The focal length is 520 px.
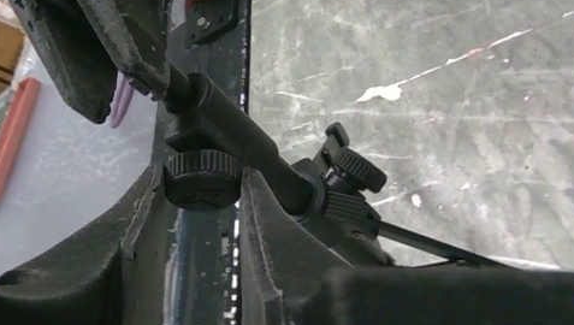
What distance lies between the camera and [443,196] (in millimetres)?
310

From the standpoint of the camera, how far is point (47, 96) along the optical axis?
0.754 m

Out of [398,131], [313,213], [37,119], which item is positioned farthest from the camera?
[37,119]

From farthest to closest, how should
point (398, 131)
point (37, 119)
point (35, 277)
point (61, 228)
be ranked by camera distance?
point (37, 119), point (61, 228), point (398, 131), point (35, 277)

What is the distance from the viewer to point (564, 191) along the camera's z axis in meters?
0.273

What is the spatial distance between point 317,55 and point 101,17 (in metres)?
0.319

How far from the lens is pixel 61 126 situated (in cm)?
67.9

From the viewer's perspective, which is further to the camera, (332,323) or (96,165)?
(96,165)

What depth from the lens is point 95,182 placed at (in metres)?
0.558

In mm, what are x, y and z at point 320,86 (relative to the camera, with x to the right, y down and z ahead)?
(25, -59, 403)

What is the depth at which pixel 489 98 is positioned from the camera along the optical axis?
0.315 metres

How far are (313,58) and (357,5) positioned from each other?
5.4cm

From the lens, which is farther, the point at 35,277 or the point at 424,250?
the point at 424,250

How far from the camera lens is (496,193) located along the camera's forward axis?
293mm

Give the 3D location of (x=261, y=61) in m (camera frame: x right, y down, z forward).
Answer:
(-0.023, -0.090, 0.461)

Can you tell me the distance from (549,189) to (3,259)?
61.8 centimetres

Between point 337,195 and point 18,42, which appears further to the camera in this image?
point 18,42

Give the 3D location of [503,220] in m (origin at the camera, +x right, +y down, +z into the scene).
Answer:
(0.110, 0.029, 0.286)

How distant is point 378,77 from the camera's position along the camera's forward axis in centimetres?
37.1

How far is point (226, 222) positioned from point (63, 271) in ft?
1.116

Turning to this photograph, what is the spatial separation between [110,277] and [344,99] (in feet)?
1.073

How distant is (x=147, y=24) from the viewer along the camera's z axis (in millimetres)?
128

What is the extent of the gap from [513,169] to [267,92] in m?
0.210
